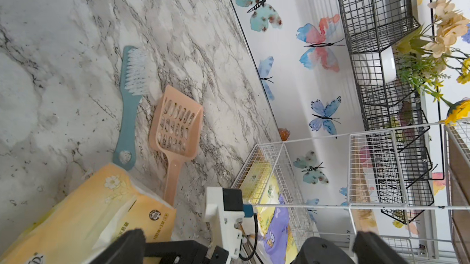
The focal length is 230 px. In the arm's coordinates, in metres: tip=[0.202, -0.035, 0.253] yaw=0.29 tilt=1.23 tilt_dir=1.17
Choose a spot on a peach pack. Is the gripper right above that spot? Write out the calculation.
Peach pack: at (71, 233)
Where the gripper would land: (6, 220)
Error right in the picture ≈ 0.021 m
Error up in the picture ≈ -0.008 m
Picture right, in the arm's axes = (cos(yaw), sin(yaw)) = (cos(0.29), sin(0.29)) = (0.958, 0.286)
Picture up, in the arm's axes = (-sin(yaw), cos(yaw)) = (-0.286, 0.958)
Move = error right × picture right + error up × picture up = 0.021 × (0.958, 0.286) + (-0.008) × (-0.286, 0.958) = (0.022, -0.002) m
Goal = tip + move = (0.202, -0.035) + (0.022, -0.002) = (0.224, -0.037) m
Distance to move = √(0.022² + (-0.002)²) = 0.022 m
Lined up (within 0.02 m)? 0.022 ≥ 0.02, so no
